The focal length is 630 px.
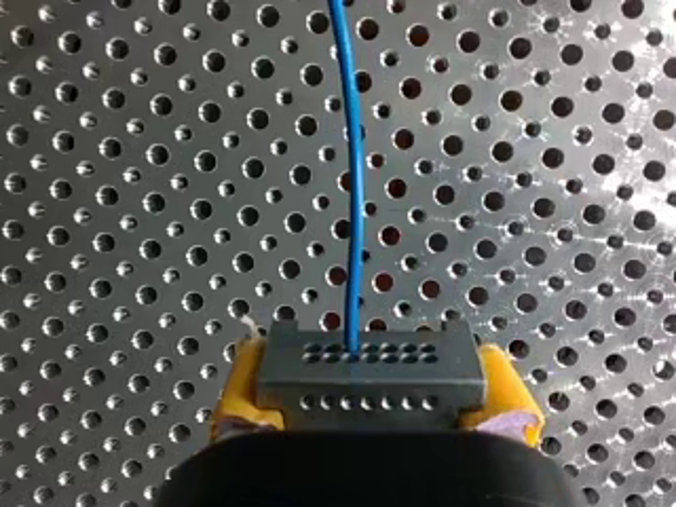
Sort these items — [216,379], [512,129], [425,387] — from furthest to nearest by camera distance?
[216,379]
[512,129]
[425,387]

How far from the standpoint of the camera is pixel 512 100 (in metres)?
0.258

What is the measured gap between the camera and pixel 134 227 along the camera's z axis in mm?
278

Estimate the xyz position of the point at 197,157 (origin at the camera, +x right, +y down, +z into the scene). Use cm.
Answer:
(-5.8, -4.0, 26.9)

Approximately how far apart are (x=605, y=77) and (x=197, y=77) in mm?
163

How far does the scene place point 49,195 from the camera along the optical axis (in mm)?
277

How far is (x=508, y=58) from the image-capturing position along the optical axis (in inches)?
9.91

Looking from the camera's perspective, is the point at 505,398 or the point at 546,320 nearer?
the point at 505,398

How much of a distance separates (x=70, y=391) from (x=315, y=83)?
174mm

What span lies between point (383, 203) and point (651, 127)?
0.110 metres

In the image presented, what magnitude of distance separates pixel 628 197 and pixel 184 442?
0.217 metres

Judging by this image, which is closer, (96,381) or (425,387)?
(425,387)

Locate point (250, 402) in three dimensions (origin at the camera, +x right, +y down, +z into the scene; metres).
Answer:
(-0.016, 0.027, 0.113)

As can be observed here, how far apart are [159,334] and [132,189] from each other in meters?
0.064

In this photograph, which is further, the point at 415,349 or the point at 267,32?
the point at 267,32

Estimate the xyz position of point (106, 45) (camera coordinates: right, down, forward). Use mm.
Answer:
(-94, -85, 267)

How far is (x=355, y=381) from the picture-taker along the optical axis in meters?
0.110

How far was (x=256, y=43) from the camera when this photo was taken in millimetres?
260

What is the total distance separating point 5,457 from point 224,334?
119 millimetres

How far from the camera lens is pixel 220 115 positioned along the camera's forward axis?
0.871 ft

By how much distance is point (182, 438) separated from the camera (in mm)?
288

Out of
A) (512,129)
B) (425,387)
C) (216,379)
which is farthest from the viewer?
(216,379)

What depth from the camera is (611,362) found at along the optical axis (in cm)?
26.9
